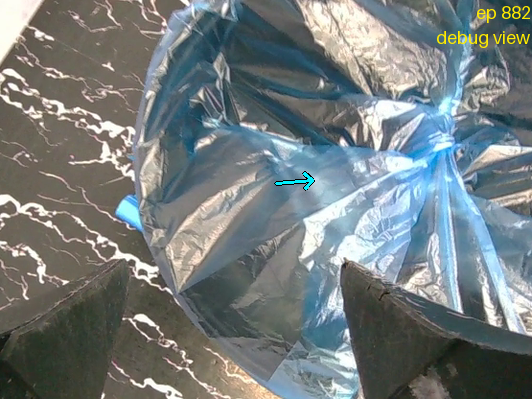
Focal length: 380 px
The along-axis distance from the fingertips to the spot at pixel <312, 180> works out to 5.1 cm.
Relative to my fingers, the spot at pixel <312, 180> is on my right.
